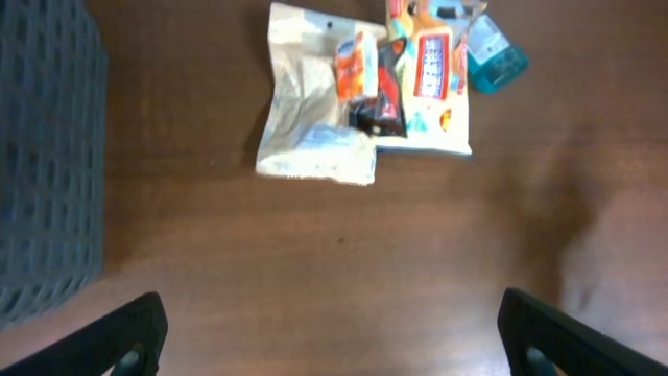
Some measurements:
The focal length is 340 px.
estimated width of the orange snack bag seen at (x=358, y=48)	0.053 meters.
